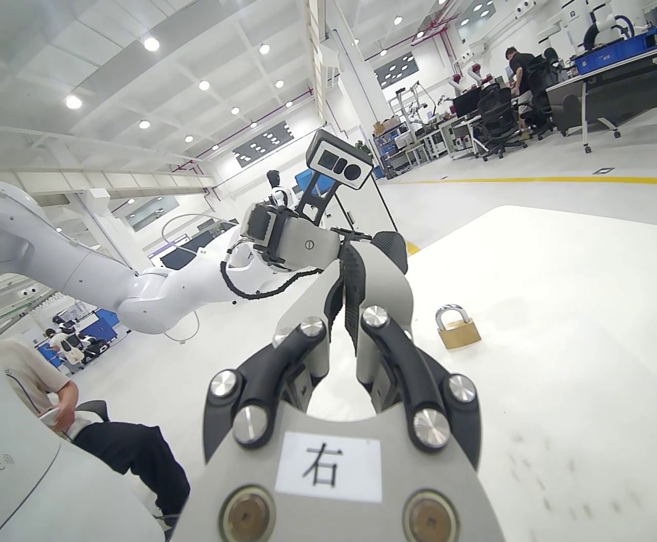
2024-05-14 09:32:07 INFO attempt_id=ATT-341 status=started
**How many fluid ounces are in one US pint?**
There are 16 US fluid ounces in one US pint.

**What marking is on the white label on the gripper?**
The label has the black Chinese character 右, which means "right".

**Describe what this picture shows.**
A robot gripper is held over a white table with a padlock on it, with a white robot arm, another gripper and a few people in a bright, open workspace behind.

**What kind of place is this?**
A large, bright robotics lab or workshop

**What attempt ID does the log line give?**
The attempt ID in the log line is ATT-341.

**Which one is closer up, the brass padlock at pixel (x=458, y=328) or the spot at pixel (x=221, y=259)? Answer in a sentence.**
The brass padlock at pixel (x=458, y=328) is closer to the camera.

